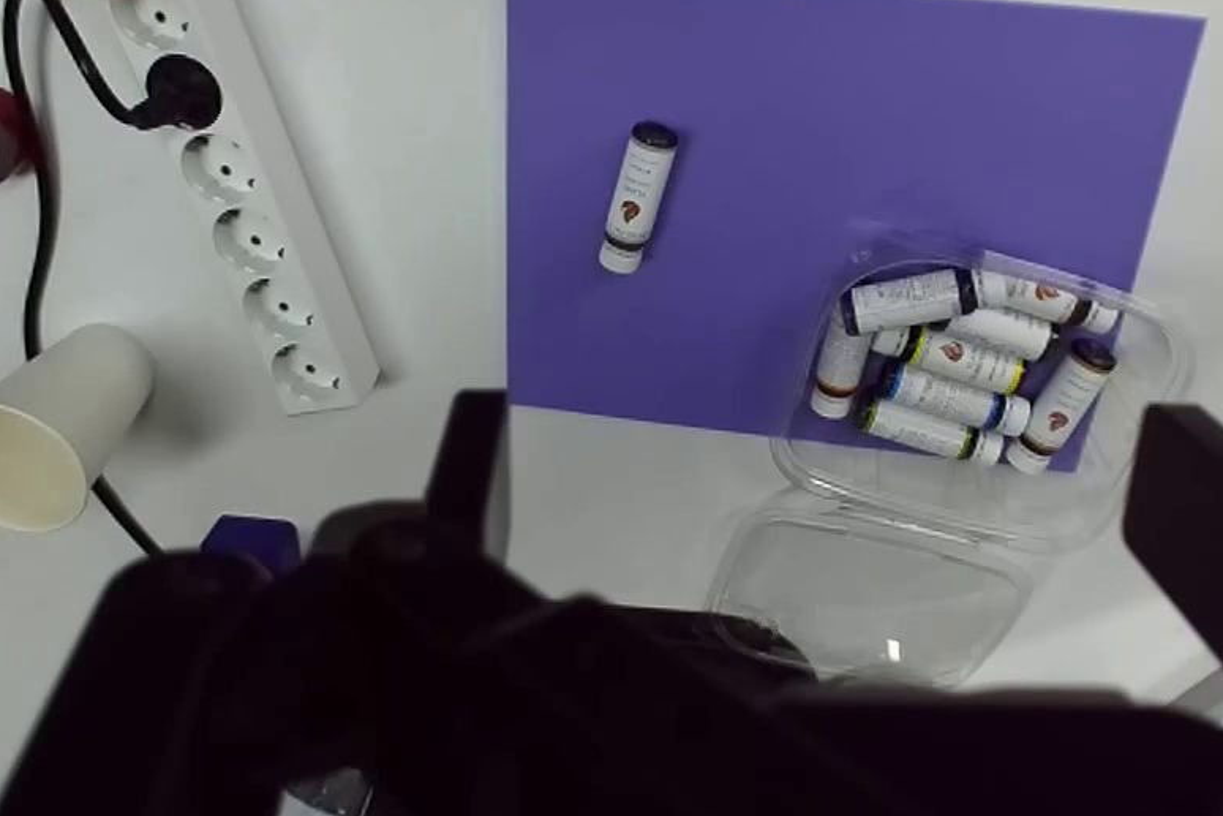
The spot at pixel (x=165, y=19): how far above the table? 2.5 cm
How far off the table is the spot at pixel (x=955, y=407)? 2.7 cm
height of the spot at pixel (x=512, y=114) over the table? 0.0 cm
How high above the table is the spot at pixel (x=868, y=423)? 2.4 cm
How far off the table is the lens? 55.9 cm
